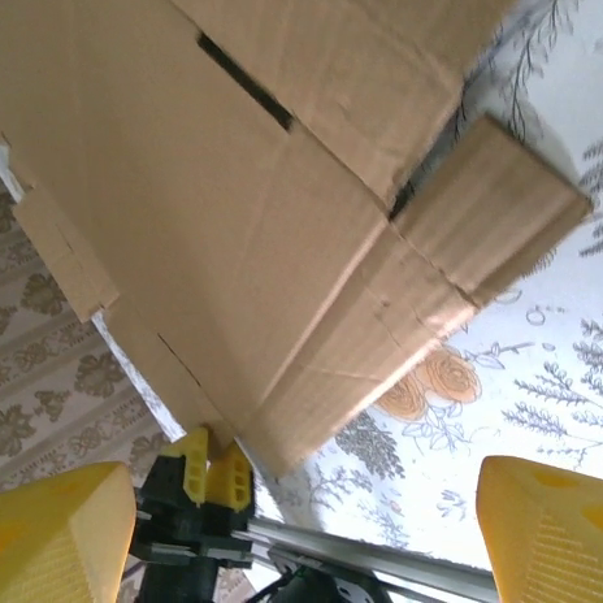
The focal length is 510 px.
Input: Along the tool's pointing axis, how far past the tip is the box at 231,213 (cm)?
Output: 17.3 cm
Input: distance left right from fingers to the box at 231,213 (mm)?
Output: left 33 mm
